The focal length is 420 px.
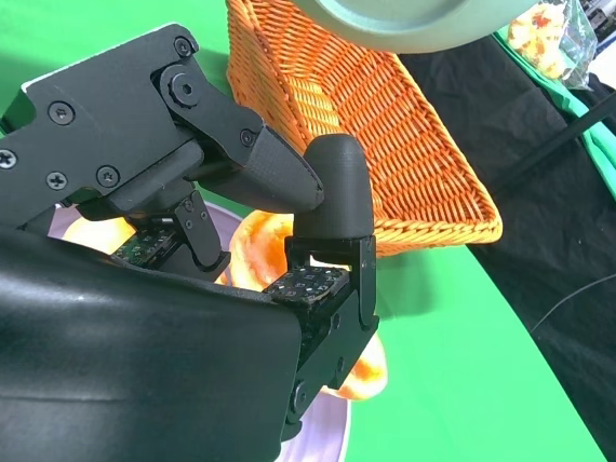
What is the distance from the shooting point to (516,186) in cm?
80.2

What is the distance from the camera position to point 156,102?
82mm

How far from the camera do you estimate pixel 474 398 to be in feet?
1.107

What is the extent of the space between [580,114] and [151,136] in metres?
0.872

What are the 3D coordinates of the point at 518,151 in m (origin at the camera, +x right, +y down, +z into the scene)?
(0.395, -0.150, 0.793)

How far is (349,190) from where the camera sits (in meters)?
0.136

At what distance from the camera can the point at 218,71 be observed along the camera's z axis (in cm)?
40.8

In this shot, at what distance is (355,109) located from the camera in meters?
0.456

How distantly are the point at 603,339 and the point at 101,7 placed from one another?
2.730 ft

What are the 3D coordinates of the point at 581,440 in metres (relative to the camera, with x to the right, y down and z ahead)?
(0.249, 0.191, 0.386)

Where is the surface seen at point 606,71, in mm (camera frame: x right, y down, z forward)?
(1060, -566, 1488)

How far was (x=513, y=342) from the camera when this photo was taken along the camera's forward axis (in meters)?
0.415

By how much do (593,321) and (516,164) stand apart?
29.7 centimetres

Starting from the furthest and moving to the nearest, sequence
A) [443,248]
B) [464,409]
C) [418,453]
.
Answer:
1. [443,248]
2. [464,409]
3. [418,453]

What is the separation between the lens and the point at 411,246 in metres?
0.314

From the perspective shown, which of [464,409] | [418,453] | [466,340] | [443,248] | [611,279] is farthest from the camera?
[611,279]

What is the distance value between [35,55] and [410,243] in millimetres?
299

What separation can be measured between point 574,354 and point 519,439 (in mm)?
482

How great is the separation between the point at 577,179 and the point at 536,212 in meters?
0.087

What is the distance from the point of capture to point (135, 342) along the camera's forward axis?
6.1cm

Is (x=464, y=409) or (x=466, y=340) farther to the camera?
(x=466, y=340)

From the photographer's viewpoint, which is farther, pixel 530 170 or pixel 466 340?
pixel 530 170
